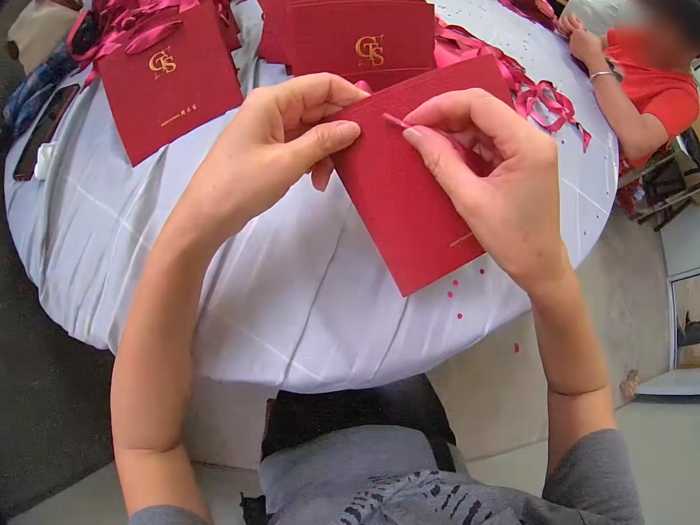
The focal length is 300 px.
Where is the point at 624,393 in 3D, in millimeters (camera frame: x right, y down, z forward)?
(1628, 815, 1110)

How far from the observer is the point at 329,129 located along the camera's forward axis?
16.0 cm

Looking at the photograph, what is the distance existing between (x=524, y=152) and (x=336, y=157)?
4.48 inches

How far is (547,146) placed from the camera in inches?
4.32

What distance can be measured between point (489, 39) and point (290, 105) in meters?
0.484

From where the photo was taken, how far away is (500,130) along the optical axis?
0.392ft

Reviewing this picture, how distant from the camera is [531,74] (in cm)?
39.2

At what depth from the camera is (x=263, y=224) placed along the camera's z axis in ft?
0.820

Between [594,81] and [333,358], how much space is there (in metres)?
0.724

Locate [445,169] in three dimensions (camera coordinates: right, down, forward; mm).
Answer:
(48, -49, 145)

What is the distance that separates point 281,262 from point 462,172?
0.518 ft

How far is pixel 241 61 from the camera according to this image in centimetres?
29.4

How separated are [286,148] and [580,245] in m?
0.361

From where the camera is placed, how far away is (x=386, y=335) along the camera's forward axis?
0.785 feet

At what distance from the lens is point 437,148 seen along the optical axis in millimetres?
145

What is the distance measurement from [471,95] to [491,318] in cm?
20.5

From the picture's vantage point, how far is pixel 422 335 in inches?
9.62

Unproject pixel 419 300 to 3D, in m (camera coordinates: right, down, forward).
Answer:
(0.059, 0.033, 0.251)
